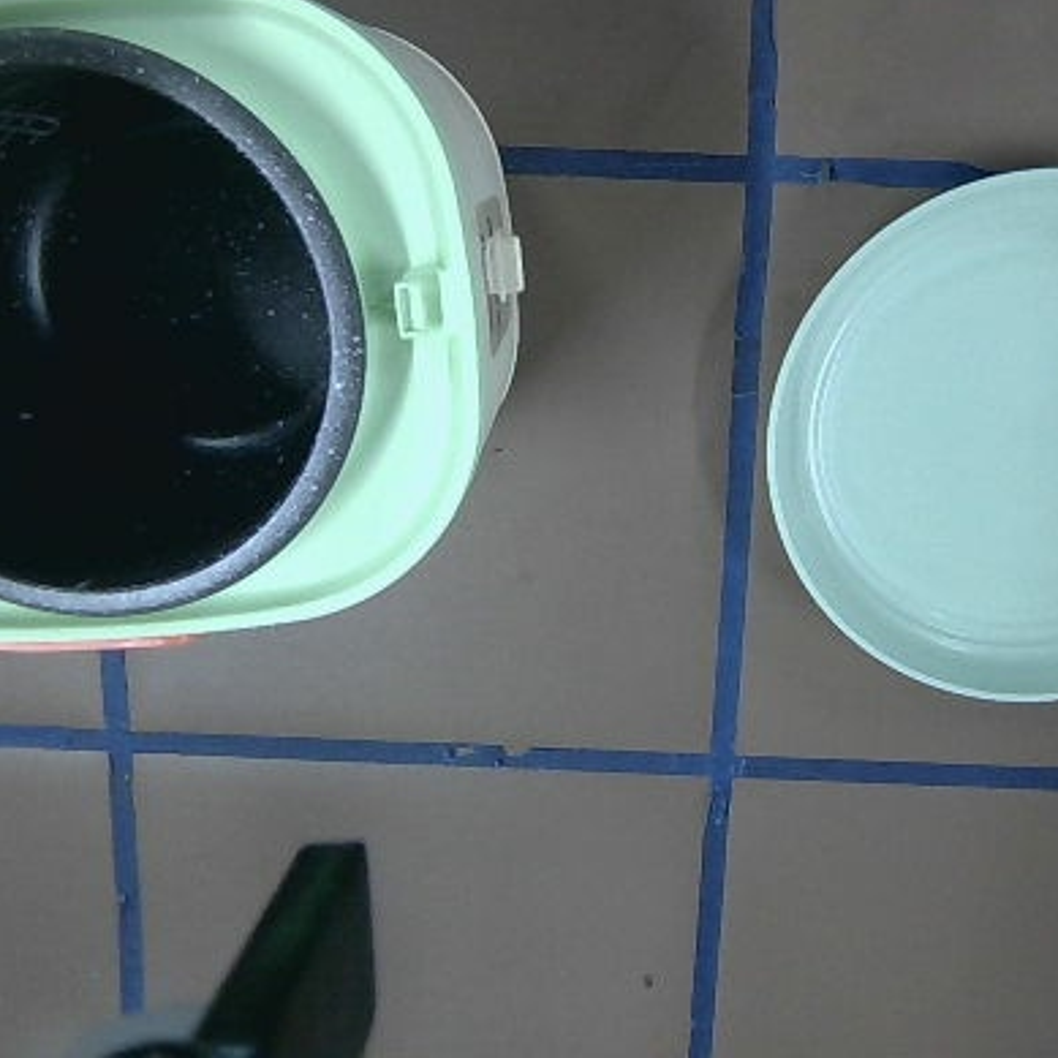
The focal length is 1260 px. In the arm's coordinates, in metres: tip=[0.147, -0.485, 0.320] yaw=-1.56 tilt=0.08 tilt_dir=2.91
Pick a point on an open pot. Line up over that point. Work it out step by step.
Open pot: at (63, 311)
Where the gripper would land: (704, 412)
Gap right in the image ≈ -0.208 m
Gap up in the image ≈ 0.048 m
Image right, in the arm's axes = (cos(yaw), sin(yaw)) = (cos(-1.56), sin(-1.56)) = (0.011, -1.000)
Image up, in the arm's axes = (-sin(yaw), cos(yaw)) = (1.000, 0.011)
Move = gap right * image right + gap up * image up = -0.208 * (0.011, -1.000) + 0.048 * (1.000, 0.011) = (0.046, 0.209) m
Goal = tip + move = (0.147, -0.485) + (0.046, 0.209) = (0.193, -0.276) m
Distance to move = sqrt(0.046^2 + 0.209^2) = 0.214 m
Lined up before moving (within 0.02 m)? 0.214 >= 0.02, so no
